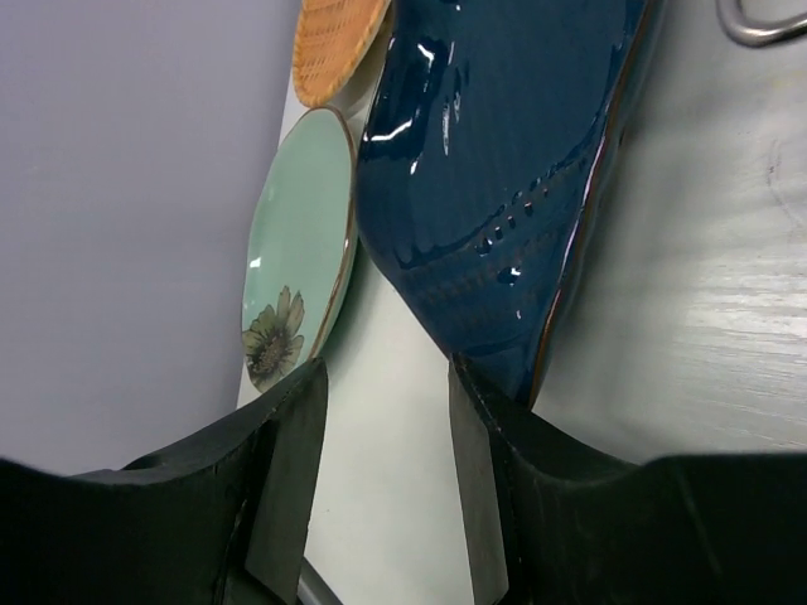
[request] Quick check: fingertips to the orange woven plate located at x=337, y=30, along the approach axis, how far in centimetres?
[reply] That'd be 31.4 centimeters.
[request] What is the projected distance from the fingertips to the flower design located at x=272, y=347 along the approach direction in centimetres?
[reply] 13.2 centimeters along the approach axis.
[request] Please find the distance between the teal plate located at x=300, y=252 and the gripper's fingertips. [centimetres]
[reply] Approximately 23.2 centimeters.
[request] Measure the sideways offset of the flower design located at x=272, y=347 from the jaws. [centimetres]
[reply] From here, 9.2 centimeters to the left.
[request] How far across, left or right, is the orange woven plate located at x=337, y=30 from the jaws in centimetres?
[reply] It comes to 4.4 centimeters to the left.
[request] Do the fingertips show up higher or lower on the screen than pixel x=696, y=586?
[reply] In the image, the fingertips appear higher than pixel x=696, y=586.
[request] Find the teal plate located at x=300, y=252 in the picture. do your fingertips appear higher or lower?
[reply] The fingertips are lower in the picture.
